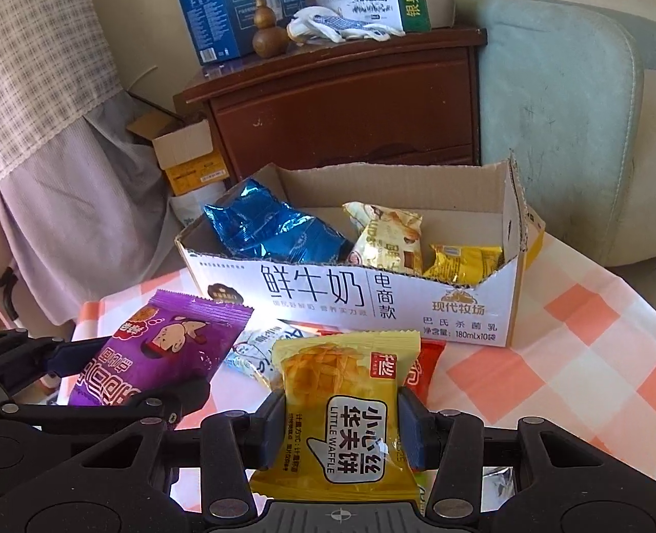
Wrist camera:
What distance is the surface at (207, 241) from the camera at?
0.356 metres
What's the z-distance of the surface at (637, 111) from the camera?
0.306 metres
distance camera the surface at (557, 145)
0.434 metres
